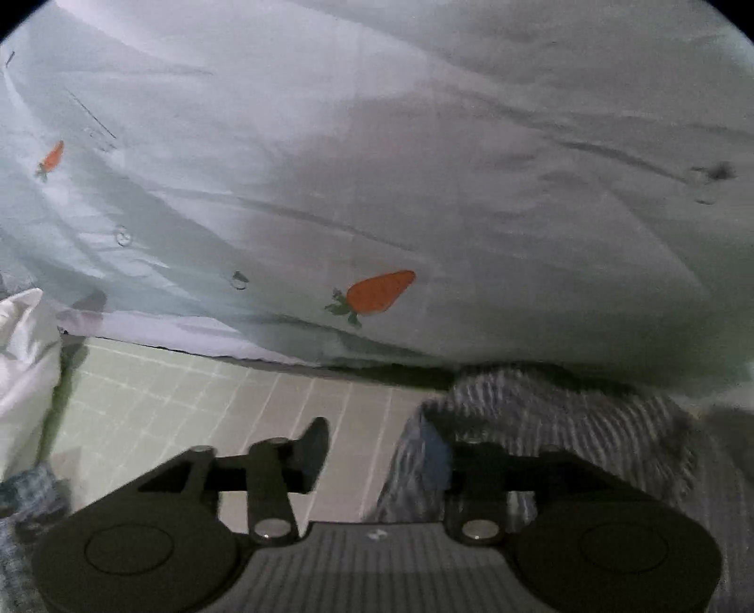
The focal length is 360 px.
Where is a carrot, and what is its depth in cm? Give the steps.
Location: (370, 296)
Endpoints: (366, 279), (378, 312)
Span in the image = √((378 − 366)² + (312 − 279)²) = 35 px
True span ≈ 2.8 cm
Depth = focal length × true span / span in the image = 360 × 2.8 / 35 = 28.8 cm
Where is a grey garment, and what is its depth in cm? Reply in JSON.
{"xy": [635, 435], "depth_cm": 22.6}
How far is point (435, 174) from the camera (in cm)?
21.1
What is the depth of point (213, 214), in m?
0.245
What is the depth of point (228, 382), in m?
0.325
